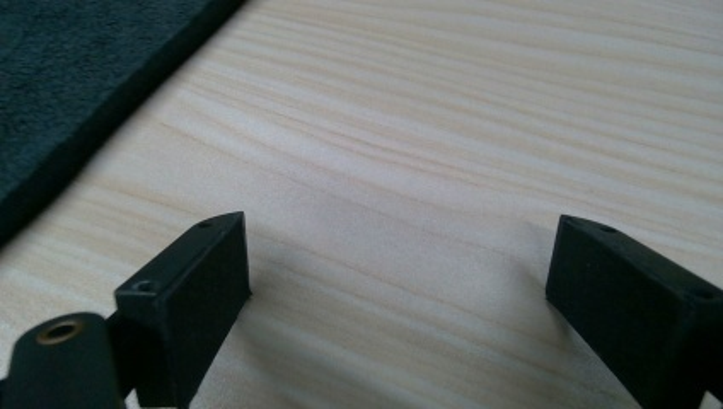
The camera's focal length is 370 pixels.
From the camera's point of view, is the surface at (468,293) or the surface at (515,75) farther away?
Answer:
The surface at (515,75).
From the camera's point of view, is the surface at (670,149) or the surface at (401,341) farther away?
Answer:
The surface at (670,149).
At what distance from the camera does the surface at (38,290) appear?
Answer:
4.1 in.
Tell me how far into the scene the surface at (355,218) sits, measured from the camera.
Answer:
4.5 in.
